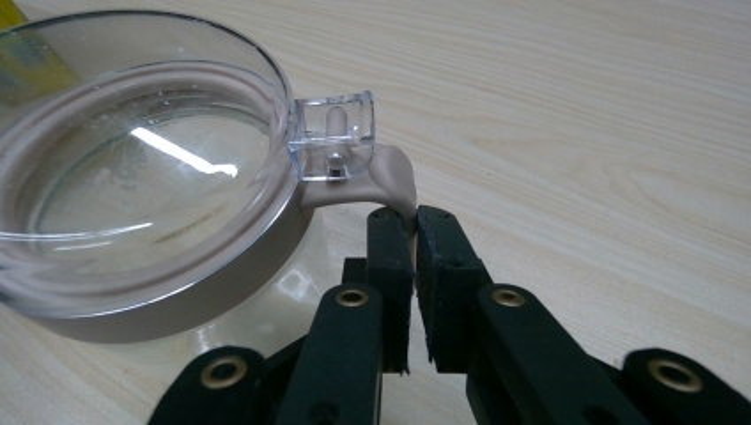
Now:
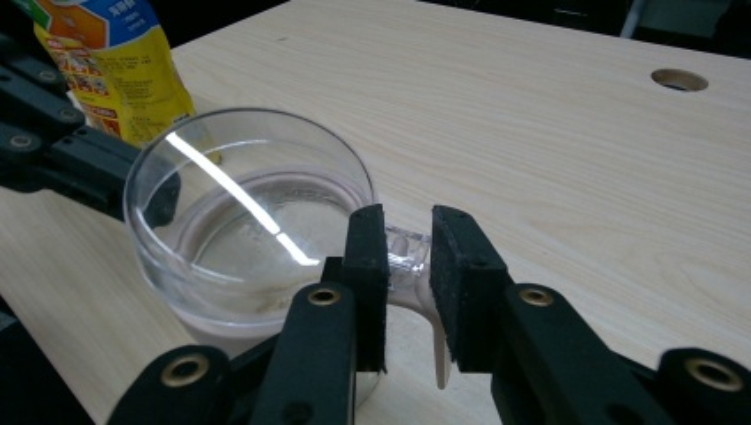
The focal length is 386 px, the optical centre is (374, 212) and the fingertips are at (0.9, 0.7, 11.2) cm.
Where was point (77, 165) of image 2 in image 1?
out of view
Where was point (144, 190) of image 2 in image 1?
out of view
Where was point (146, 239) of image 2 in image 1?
out of view
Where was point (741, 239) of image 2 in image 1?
[685, 142]
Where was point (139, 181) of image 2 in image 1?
out of view
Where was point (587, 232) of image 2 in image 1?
[533, 147]
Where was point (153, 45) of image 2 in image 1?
out of view
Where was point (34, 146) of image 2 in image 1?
out of view
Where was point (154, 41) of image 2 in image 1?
out of view
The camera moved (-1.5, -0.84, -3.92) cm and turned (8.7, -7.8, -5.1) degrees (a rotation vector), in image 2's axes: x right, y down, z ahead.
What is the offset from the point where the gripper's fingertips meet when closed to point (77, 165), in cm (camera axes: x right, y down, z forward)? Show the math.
Same point in image 1: out of view, so can't triangulate
Depth: about 12.9 cm
Right of the camera: about -10.1 cm
Down from the camera: about -1.6 cm
Offset = (right, down, depth) - fingertips = (-10.1, -1.6, 12.9) - (0.9, 0.7, 11.2) = (-11.0, -2.3, 1.7) cm
Would closing now pinch that exact spot? no
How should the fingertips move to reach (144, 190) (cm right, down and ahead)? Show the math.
Same point in image 1: out of view, so can't triangulate
Depth: about 12.6 cm
Right of the camera = (x - centre x) * depth / focal length = (144 - 374) * 12.6 / 386 = -7.5 cm
Down from the camera = (y - centre y) * depth / focal length = (190 - 212) * 12.6 / 386 = -0.7 cm
Offset = (right, down, depth) - fingertips = (-7.5, -0.7, 12.6) - (0.9, 0.7, 11.2) = (-8.4, -1.4, 1.4) cm
Would closing now pinch that exact spot? no
